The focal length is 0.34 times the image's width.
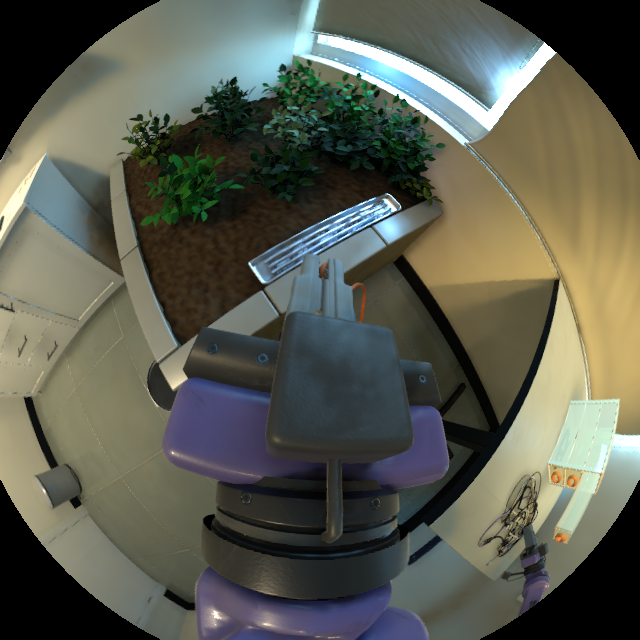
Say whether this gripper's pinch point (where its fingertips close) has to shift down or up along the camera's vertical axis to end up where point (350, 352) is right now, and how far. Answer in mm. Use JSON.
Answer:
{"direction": "down", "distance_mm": 42}

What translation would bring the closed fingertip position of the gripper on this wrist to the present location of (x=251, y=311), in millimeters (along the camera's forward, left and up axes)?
(323, 157, -15)

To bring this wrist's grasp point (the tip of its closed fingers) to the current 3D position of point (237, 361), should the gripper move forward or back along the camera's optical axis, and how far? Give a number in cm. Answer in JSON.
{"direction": "back", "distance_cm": 8.9}

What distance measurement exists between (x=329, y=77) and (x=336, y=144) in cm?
50.8

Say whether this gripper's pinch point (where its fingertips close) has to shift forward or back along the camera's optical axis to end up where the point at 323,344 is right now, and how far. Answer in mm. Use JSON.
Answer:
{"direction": "back", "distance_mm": 104}

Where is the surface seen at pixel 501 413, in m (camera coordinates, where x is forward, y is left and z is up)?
(0.899, -1.113, -0.573)

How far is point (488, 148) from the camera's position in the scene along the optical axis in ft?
1.200

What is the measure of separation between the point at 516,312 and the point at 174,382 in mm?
1151

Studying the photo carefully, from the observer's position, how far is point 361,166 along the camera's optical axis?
67.2cm

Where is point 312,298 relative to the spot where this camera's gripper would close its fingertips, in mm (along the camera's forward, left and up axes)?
(-44, 4, -24)

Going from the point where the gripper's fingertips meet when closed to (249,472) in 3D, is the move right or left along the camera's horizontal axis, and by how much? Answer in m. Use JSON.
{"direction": "left", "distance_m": 0.018}

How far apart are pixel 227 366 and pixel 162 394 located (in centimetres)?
90.6

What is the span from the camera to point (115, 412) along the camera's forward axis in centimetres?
70.3

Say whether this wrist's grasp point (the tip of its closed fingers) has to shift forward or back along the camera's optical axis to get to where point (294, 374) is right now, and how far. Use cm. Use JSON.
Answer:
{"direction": "back", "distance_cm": 11.1}

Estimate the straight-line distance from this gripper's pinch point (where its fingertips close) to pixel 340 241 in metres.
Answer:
0.456

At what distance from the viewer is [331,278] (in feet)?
0.417

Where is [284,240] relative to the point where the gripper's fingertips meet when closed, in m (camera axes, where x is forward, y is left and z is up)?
(0.396, 0.096, 0.180)

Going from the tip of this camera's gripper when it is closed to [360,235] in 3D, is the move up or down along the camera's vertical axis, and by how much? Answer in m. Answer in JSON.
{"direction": "up", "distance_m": 0.203}

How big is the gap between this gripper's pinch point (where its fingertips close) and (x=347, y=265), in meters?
0.406

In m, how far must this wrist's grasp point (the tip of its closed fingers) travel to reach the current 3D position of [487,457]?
0.376
